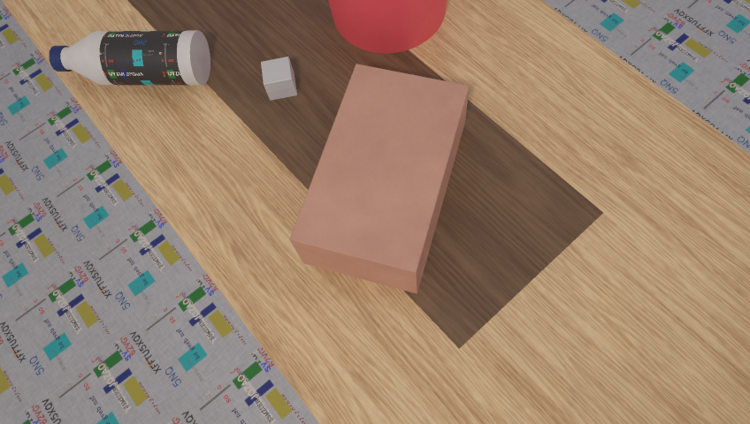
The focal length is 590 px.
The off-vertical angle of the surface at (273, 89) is 0 deg.
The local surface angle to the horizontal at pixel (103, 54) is 30 deg.
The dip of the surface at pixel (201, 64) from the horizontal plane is 90 deg.
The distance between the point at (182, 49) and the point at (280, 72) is 11 centimetres.
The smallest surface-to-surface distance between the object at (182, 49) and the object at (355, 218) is 18 centimetres.
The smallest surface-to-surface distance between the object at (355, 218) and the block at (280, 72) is 8 centimetres.
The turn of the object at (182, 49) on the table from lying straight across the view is 3 deg.
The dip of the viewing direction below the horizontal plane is 66 deg.
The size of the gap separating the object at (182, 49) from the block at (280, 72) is 7 centimetres.
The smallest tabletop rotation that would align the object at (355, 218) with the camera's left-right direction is 73 deg.
